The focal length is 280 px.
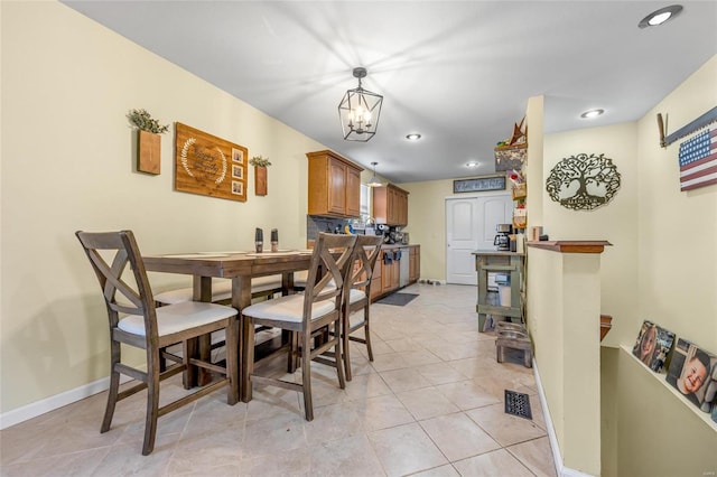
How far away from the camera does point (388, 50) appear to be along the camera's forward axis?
80.4 inches

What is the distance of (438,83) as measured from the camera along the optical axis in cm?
249

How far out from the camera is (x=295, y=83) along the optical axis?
2.51m

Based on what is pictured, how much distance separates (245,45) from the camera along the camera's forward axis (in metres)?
2.01

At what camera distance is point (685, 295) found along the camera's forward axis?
2.44 m

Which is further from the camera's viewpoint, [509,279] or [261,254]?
[509,279]

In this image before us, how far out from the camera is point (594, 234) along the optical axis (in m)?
3.47

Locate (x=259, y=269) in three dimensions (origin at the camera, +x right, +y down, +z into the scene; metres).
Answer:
(-0.55, 0.17, 1.54)

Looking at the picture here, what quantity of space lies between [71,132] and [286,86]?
62.1 inches

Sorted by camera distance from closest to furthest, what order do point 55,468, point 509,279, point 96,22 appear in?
point 55,468 → point 96,22 → point 509,279

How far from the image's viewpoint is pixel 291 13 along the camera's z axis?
1.72 meters

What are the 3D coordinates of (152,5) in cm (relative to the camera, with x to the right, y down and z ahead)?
(-123, -140, 167)

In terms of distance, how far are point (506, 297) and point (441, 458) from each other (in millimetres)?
2082

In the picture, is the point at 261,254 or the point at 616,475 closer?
the point at 261,254

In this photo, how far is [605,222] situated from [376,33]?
3512mm

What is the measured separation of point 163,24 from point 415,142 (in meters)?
3.06

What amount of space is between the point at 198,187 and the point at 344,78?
1.58m

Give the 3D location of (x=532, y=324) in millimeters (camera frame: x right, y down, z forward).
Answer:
(1450, 713, 2322)

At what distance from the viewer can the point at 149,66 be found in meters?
2.08

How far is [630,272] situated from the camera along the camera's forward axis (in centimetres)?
330

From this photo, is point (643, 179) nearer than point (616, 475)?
No

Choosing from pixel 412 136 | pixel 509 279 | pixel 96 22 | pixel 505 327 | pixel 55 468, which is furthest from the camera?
pixel 412 136

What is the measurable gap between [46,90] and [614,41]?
3.63m
